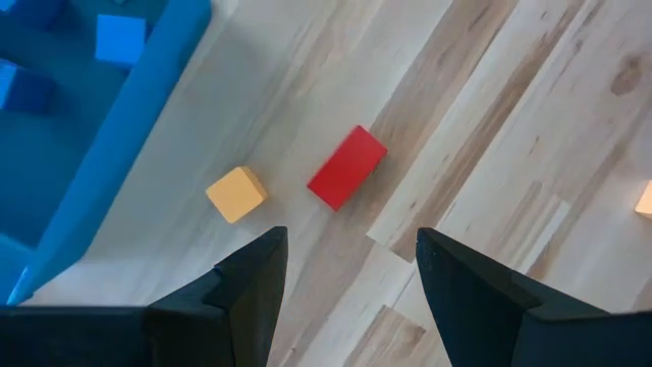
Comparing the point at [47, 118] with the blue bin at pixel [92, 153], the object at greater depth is the point at [47, 118].
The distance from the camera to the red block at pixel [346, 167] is 24 cm.
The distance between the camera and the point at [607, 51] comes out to 26 cm.
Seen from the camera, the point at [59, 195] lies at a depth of 25 cm.
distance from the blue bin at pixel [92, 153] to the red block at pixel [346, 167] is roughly 16 cm
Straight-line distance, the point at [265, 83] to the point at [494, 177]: 20 cm.
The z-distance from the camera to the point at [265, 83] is 25 cm.
